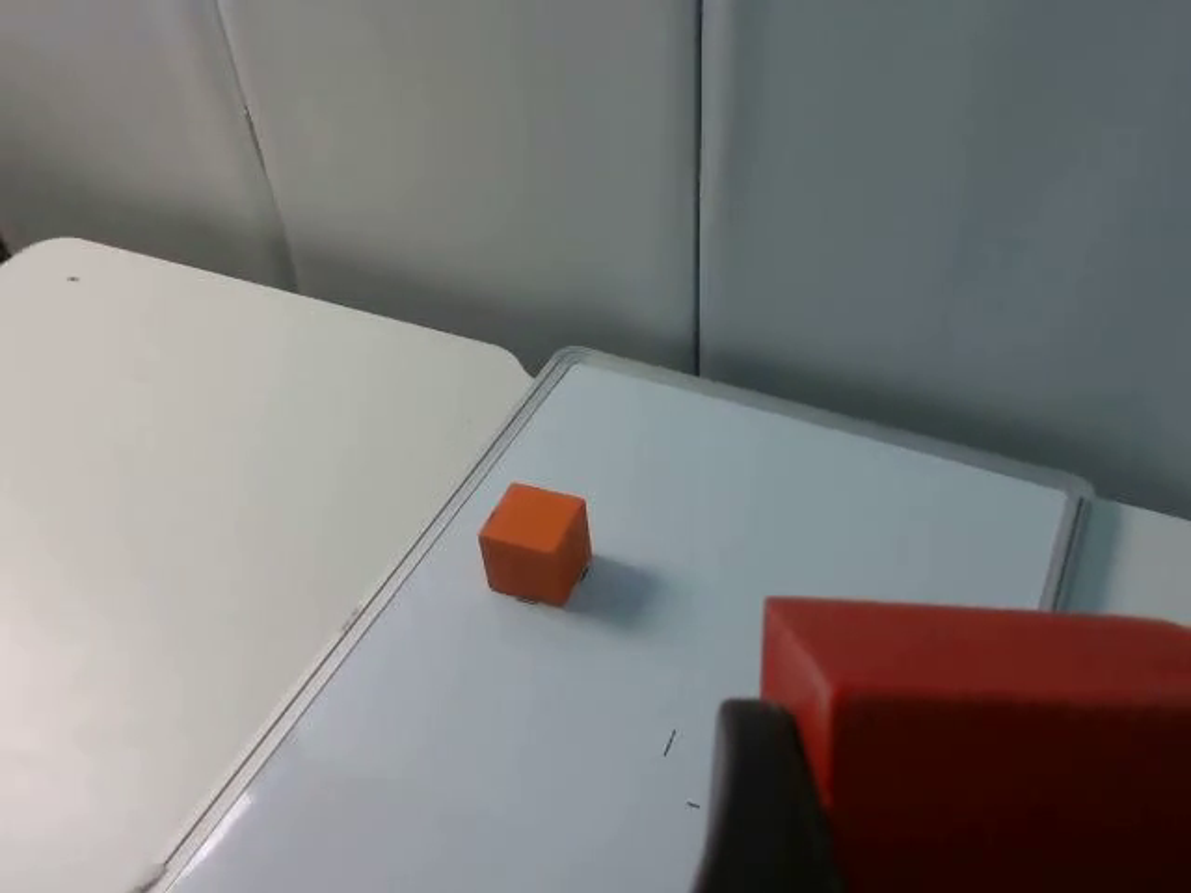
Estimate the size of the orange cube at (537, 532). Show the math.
Actual span ≈ 6.9 cm
Edge pixels: (522, 598), (548, 490)
Span in the image = √((548 − 522)² + (598 − 490)²) = 111 px
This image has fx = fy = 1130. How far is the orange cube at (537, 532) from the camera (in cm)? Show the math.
Distance from the camera = focal length × actual span ÷ span in the image = 1130 × 6.9 ÷ 111 = 70.2 cm
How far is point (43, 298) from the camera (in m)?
0.992
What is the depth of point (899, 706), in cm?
9.6
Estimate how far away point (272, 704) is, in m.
0.669
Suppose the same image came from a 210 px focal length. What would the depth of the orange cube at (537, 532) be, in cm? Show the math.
Distance from the camera = focal length × actual span ÷ span in the image = 210 × 6.9 ÷ 111 = 13.1 cm
